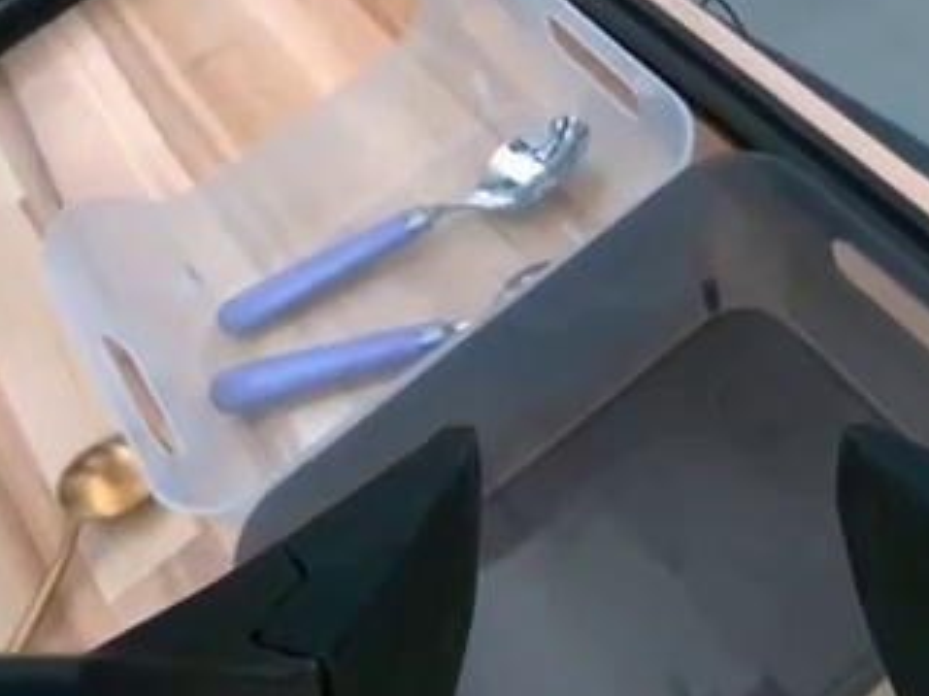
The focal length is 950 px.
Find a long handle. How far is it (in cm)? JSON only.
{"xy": [321, 272], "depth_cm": 37.9}
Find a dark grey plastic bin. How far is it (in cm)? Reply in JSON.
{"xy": [744, 324], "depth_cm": 34.2}
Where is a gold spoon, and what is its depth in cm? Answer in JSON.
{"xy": [103, 490], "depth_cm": 35.8}
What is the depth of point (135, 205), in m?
0.428
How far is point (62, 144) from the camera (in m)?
0.455
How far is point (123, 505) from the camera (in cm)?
35.5
